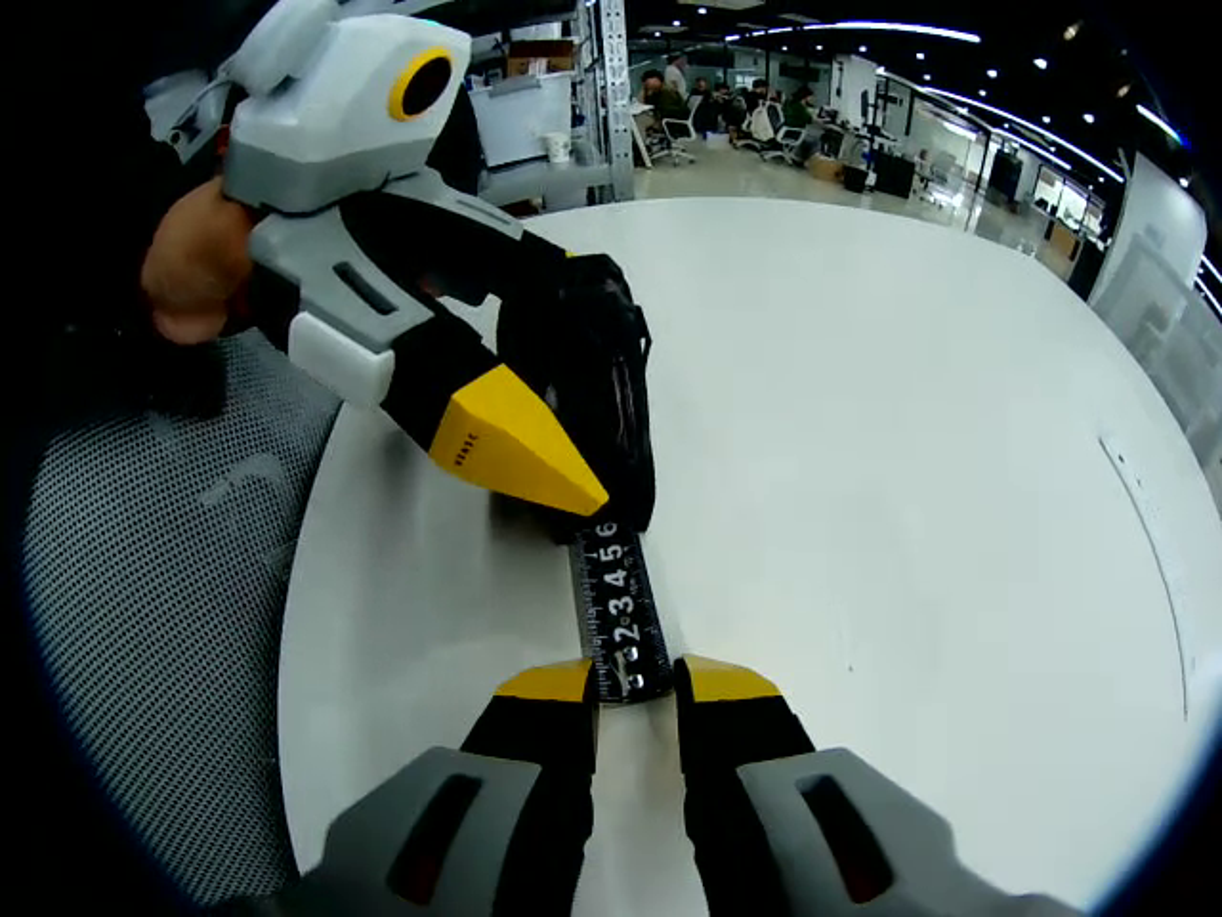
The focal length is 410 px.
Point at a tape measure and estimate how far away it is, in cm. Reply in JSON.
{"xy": [621, 629], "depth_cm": 11.8}
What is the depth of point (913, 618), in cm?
12.2
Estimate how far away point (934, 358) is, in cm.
21.4
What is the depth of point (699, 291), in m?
0.262
